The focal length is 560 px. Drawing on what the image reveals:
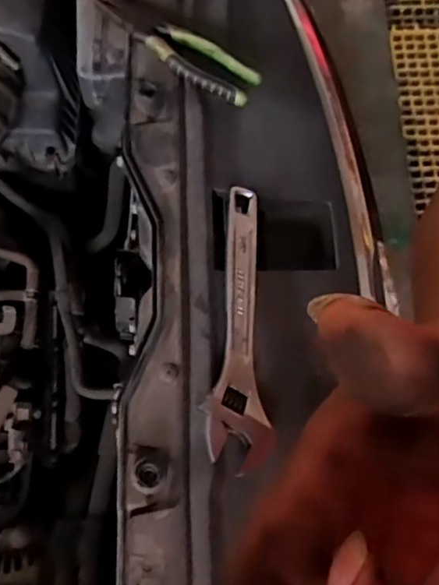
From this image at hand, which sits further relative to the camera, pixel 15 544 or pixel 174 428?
pixel 15 544

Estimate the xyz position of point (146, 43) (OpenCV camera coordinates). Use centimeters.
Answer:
(-8.2, -27.1, 65.5)

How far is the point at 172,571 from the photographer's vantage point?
45.5cm

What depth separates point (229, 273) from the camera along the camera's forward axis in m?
0.57

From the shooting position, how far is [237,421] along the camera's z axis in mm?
497

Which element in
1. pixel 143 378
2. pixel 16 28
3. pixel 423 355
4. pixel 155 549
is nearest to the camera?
pixel 423 355

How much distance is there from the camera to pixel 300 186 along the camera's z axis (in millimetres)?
629

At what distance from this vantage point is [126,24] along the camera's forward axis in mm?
658

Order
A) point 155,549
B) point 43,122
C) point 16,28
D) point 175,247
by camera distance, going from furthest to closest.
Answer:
point 43,122 → point 16,28 → point 175,247 → point 155,549

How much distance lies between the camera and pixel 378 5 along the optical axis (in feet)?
7.21

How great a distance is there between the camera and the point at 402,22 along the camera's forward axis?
84.24 inches

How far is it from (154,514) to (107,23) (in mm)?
528

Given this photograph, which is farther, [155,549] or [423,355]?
[155,549]

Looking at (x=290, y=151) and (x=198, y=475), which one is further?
(x=290, y=151)

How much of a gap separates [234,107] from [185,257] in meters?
0.19

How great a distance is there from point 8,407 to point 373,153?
197.7 cm

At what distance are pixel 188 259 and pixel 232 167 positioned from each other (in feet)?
0.39

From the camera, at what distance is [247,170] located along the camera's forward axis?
624mm

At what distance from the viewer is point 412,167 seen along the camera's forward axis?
1.86 metres

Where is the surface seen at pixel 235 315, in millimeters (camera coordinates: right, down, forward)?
(15, 25, 552)

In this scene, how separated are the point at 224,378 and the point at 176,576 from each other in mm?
174

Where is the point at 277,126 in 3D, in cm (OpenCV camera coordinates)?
(6.5, -18.3, 65.8)

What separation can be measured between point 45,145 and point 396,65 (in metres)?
1.55
